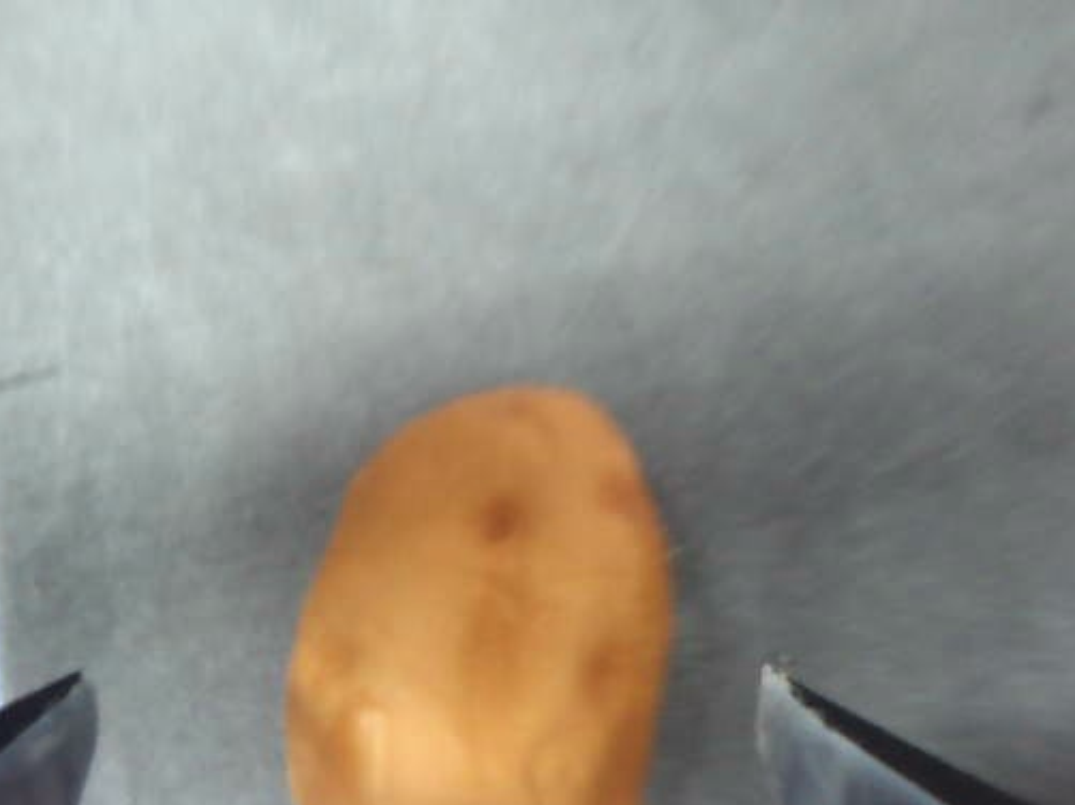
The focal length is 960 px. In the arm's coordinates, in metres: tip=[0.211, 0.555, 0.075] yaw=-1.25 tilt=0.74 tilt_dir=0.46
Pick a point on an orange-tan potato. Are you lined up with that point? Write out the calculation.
Orange-tan potato: pixel (482, 666)
Going straight down, the gripper lands at: (451, 707)
Error right in the image ~ 0.005 m
Error up in the image ~ 0.006 m
Image right, in the arm's axes = (cos(yaw), sin(yaw)) = (cos(-1.25), sin(-1.25)) = (0.315, -0.949)
Image up, in the arm's axes = (-sin(yaw), cos(yaw)) = (0.949, 0.315)
Move = error right * image right + error up * image up = 0.005 * (0.315, -0.949) + 0.006 * (0.949, 0.315) = (0.007, -0.003) m
New position = tip + move = (0.211, 0.555) + (0.007, -0.003) = (0.218, 0.552) m
Distance to move = sqrt(0.007**2 + (-0.003)**2) = 0.008 m
Lined up (within 0.02 m)? 0.008 < 0.02, so yes
